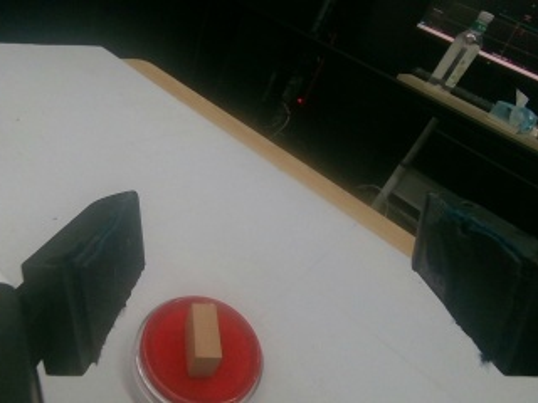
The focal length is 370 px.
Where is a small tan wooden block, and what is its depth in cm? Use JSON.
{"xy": [204, 353], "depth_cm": 19.3}
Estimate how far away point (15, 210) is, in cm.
27.6
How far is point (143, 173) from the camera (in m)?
0.372
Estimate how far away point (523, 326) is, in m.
0.065
